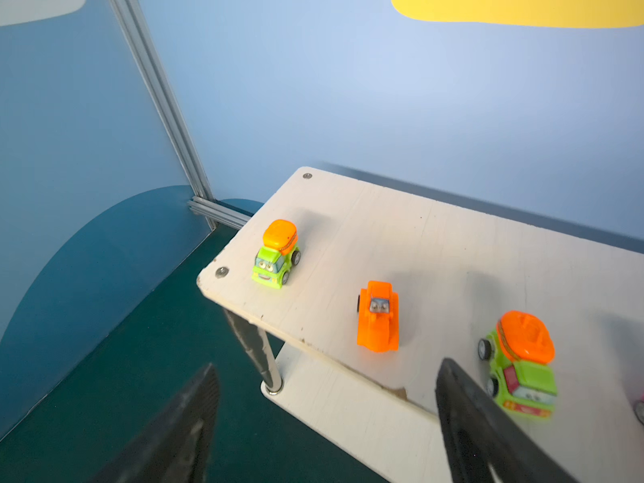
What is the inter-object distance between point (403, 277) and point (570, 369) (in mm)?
118

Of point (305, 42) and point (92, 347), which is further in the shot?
point (92, 347)

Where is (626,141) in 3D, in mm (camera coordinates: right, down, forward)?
(326, -100, 285)

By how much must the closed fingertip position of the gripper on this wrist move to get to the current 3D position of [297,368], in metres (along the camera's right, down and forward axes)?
(-0.039, 0.156, 0.379)

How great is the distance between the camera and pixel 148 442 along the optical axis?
0.218 ft

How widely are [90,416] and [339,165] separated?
0.620 meters

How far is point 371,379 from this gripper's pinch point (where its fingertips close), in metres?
0.108

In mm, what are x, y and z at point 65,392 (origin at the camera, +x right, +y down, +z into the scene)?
(-496, 272, 539)

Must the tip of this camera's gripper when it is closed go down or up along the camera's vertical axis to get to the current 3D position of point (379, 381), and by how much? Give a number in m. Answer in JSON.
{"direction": "down", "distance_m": 0.043}

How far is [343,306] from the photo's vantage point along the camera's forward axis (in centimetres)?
22.5

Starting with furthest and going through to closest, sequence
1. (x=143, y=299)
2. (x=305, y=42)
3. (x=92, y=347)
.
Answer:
(x=143, y=299) → (x=92, y=347) → (x=305, y=42)

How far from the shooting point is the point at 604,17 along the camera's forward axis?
234 millimetres

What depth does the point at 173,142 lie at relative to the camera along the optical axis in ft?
2.023

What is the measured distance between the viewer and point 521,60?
0.278m

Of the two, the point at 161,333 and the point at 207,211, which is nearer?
the point at 161,333

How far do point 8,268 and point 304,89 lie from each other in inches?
22.30

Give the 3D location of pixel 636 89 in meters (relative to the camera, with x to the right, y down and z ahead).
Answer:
(0.306, -0.138, 0.256)

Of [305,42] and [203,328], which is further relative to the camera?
[203,328]

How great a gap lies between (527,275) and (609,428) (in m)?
0.101

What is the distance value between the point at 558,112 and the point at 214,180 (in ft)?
2.210

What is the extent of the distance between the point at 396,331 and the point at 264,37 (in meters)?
0.412

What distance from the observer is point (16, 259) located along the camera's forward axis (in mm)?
458

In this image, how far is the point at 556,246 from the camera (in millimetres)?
252

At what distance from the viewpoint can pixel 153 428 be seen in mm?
70

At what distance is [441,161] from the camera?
1.271ft

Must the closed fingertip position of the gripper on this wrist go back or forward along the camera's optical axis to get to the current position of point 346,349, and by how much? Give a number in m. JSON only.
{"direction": "forward", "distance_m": 0.106}

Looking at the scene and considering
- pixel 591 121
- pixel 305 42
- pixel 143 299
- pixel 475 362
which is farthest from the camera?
pixel 143 299
